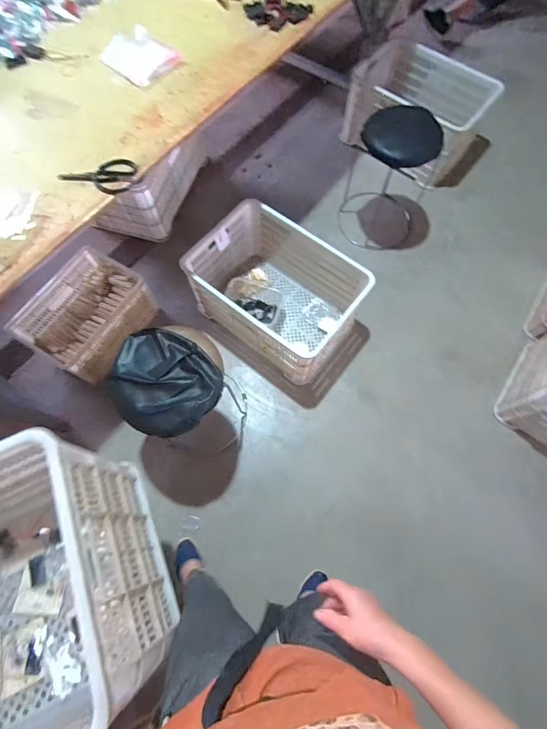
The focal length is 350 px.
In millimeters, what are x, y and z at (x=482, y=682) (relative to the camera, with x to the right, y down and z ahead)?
(693, 1056, 1146)

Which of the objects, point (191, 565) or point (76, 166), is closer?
point (76, 166)

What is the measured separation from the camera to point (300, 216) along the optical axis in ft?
6.75

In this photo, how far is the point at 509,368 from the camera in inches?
58.71

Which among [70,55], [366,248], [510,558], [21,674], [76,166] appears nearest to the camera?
[21,674]

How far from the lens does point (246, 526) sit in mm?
1276

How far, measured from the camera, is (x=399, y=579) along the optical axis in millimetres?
1279

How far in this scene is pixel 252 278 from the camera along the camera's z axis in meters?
1.57

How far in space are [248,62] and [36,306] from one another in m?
1.14

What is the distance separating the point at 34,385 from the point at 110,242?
879 millimetres

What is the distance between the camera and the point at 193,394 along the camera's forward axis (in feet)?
3.05

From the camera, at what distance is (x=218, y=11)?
3.662ft

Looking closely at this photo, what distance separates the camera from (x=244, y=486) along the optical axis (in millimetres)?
1326

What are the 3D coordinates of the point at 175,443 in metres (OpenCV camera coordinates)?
(-0.371, 0.297, 1.305)

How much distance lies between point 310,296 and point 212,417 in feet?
2.27

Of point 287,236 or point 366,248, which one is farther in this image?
point 366,248

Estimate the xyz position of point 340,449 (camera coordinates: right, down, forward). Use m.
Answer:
(0.275, 0.348, 1.416)

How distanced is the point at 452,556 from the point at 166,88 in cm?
181.6

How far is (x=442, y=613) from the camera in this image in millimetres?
1239

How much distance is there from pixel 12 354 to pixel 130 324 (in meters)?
0.46

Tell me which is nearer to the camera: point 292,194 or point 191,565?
point 191,565

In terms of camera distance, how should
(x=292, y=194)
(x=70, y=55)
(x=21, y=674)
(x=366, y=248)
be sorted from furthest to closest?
(x=292, y=194) → (x=366, y=248) → (x=70, y=55) → (x=21, y=674)

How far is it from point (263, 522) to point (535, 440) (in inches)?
43.75
